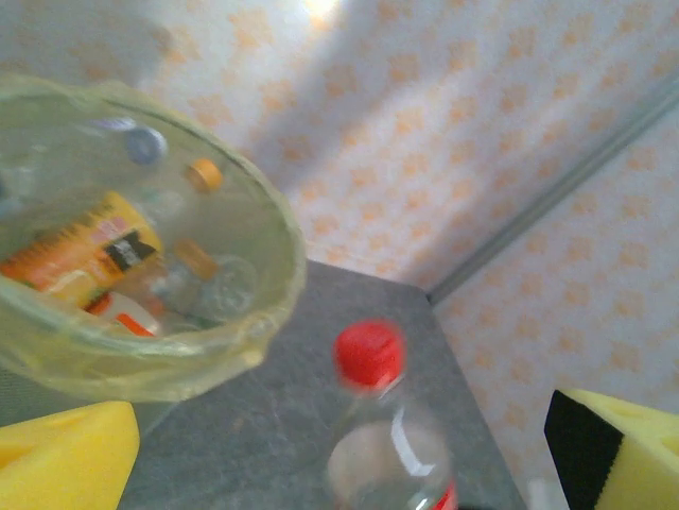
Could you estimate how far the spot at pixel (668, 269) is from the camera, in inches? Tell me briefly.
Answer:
Relative to the camera, the spot at pixel (668, 269) sits at a depth of 28.2 in.
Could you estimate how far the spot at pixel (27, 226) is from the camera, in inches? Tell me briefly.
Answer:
Relative to the camera, the spot at pixel (27, 226) sits at a depth of 12.0 in.
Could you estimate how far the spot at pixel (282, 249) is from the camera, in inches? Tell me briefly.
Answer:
Relative to the camera, the spot at pixel (282, 249) sits at a depth of 15.3 in.
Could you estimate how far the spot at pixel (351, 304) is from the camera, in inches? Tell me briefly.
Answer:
Relative to the camera, the spot at pixel (351, 304) sits at a depth of 33.6 in.
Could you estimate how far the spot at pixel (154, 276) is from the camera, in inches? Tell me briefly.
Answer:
Relative to the camera, the spot at pixel (154, 276) sits at a depth of 13.2 in.
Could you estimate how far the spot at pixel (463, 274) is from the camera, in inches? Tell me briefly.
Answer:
Relative to the camera, the spot at pixel (463, 274) sits at a depth of 40.4 in.
